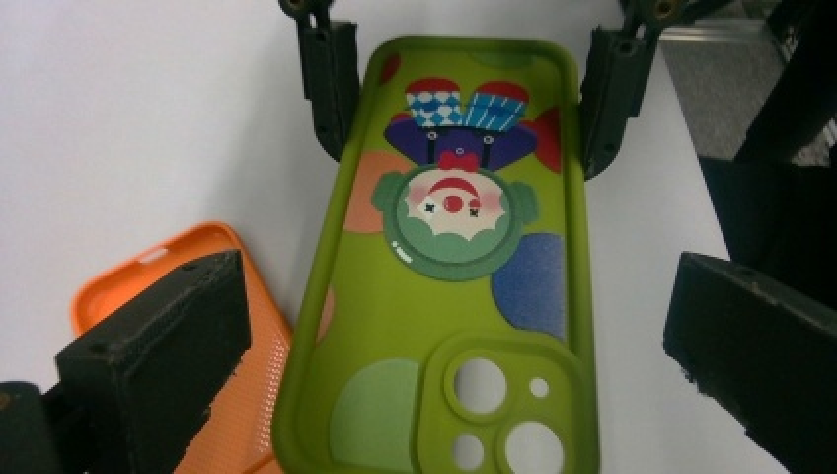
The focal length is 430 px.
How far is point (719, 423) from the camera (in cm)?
17.6
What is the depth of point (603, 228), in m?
0.217
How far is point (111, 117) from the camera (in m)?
0.247
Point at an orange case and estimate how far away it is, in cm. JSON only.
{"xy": [231, 449], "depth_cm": 16.7}
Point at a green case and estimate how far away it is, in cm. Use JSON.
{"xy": [441, 380], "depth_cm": 10.5}
